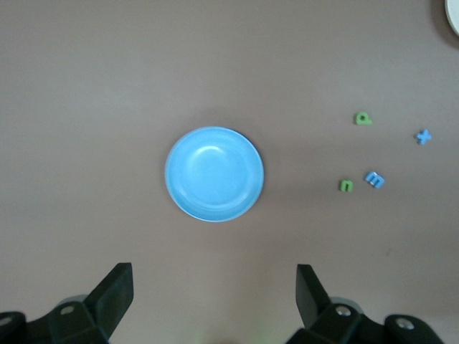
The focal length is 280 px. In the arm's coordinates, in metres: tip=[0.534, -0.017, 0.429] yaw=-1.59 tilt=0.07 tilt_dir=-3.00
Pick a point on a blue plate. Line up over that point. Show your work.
Blue plate: pixel (214, 165)
Going straight down, the gripper lands at: (224, 172)
Error right in the image ≈ -0.022 m
Error up in the image ≈ 0.017 m
Image right, in the arm's axes = (cos(yaw), sin(yaw)) = (cos(-1.59), sin(-1.59)) = (-0.019, -1.000)
Image up, in the arm's axes = (-sin(yaw), cos(yaw)) = (1.000, -0.019)
Move = error right · image right + error up · image up = -0.022 · (-0.019, -1.000) + 0.017 · (1.000, -0.019) = (0.017, 0.022) m
New position = tip + move = (0.534, -0.017) + (0.017, 0.022) = (0.551, 0.005) m
Distance to move = √(0.017² + 0.022²) = 0.028 m
Lined up before moving (within 0.02 m)? 0.028 ≥ 0.02, so no
